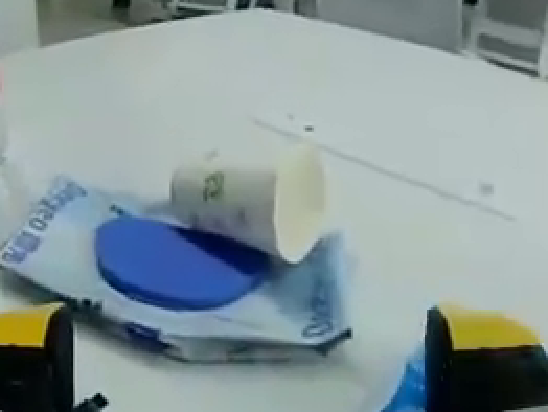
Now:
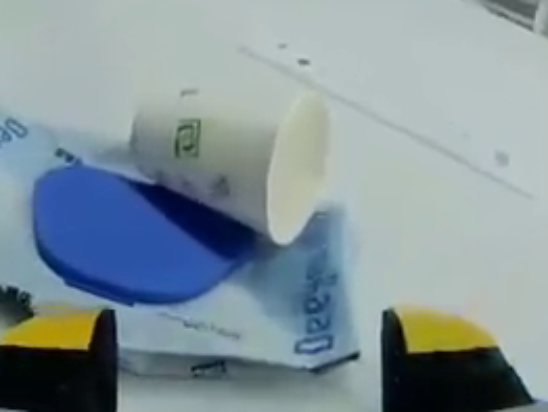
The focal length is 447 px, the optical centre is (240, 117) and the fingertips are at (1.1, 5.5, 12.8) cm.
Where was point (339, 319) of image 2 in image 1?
[336, 310]
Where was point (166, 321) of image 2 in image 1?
[206, 318]
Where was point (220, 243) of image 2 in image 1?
[246, 266]
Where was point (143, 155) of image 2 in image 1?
[180, 204]
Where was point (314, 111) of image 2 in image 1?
[310, 159]
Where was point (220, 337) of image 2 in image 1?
[247, 328]
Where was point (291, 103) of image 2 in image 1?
[288, 152]
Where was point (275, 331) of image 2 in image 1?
[288, 322]
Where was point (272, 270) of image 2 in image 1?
[286, 282]
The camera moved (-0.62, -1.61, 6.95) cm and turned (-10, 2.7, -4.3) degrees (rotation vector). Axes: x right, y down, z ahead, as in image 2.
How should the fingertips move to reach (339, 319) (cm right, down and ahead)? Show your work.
Match in image 1: (336, 310)
Lens distortion: large, but it mostly cancels out here
Corrected for the turn = (336, 310) rotated by (10, -2.7, 4.3) degrees = (298, 227)
Shift in y = 227 − 319 = -92 px
Pixels from centre = 227 − 117 = 110 px
Depth = (focal length × move down − pixels from centre × move ahead) / shift = (447 × (-1.61) − 110 × 6.95) / (-92) = (-719.67 − 764.5) / (-92) = -1484.17 / (-92) = 16.1 cm
Right of the camera ≈ 3.9 cm
Down from the camera ≈ 8.0 cm
From the fingertips = (right, down, depth) − fingertips = (3.9, 8.0, 16.1) − (1.1, 5.5, 12.8) = (2.8, 2.5, 3.3) cm
Between the fingers? no
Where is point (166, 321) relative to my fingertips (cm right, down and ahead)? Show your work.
Match in image 1: (206, 318)
Lens distortion: large, but it mostly cancels out here
Corrected for the turn = (206, 318) rotated by (10, -2.7, 4.3) degrees = (176, 227)
Shift in y = 227 − 321 = -94 px
Pixels from centre = 227 − 117 = 110 px
Depth = (focal length × move down − pixels from centre × move ahead) / shift = (447 × (-1.61) − 110 × 6.95) / (-94) = (-719.67 − 764.5) / (-94) = -1484.17 / (-94) = 15.8 cm
Right of the camera ≈ -2.9 cm
Down from the camera ≈ 7.8 cm
From the fingertips = (right, down, depth) − fingertips = (-2.9, 7.8, 15.8) − (1.1, 5.5, 12.8) = (-4.0, 2.3, 3.0) cm
Between the fingers? no
